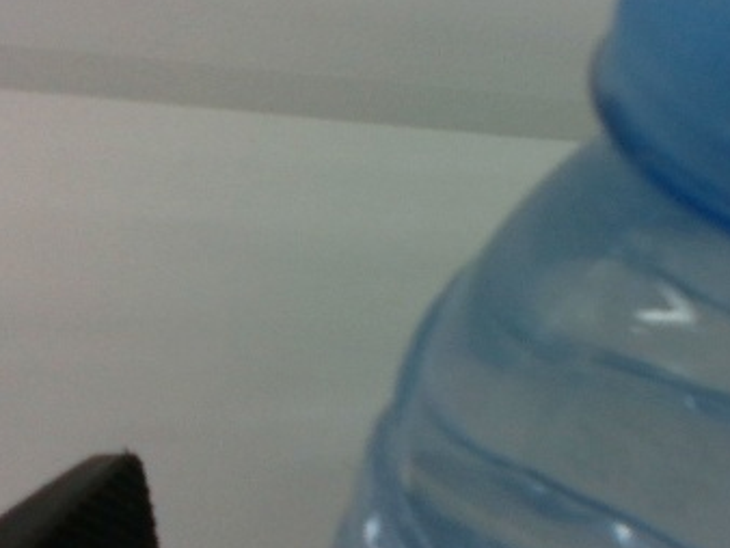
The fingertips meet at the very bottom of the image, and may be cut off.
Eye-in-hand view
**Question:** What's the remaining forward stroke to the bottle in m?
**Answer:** 0.101 meters.

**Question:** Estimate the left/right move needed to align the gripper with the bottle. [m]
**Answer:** Right: 0.036 meters.

